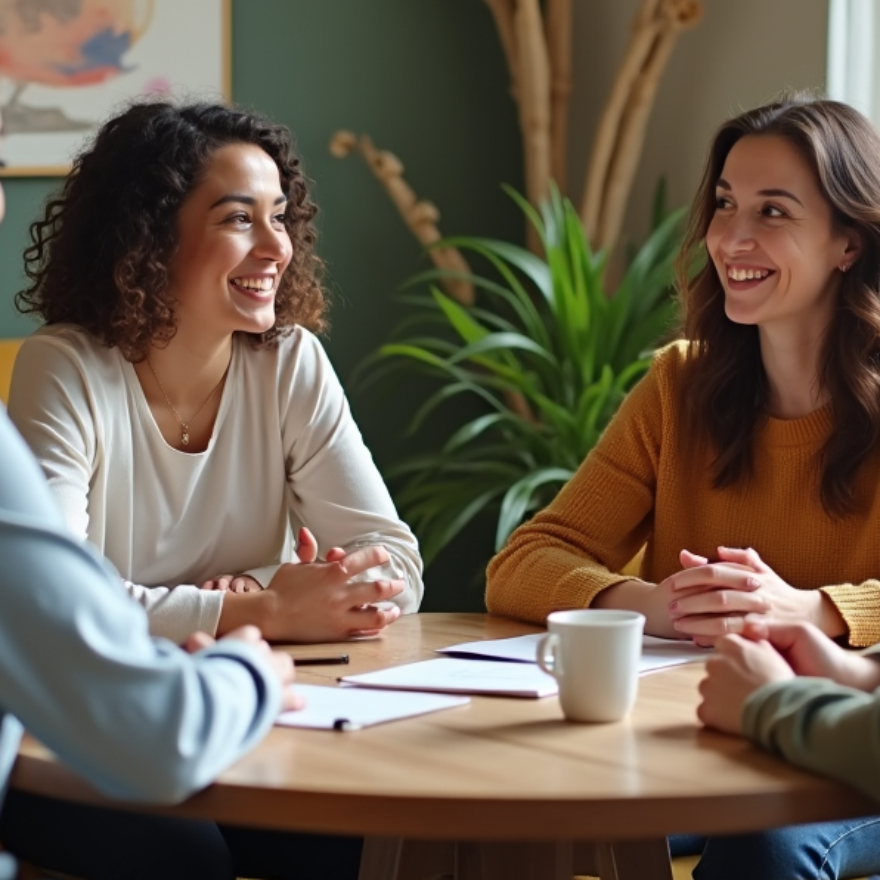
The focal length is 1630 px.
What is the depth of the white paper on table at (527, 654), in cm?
178.9
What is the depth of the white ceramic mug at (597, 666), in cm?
142.8
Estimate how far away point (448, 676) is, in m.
1.62
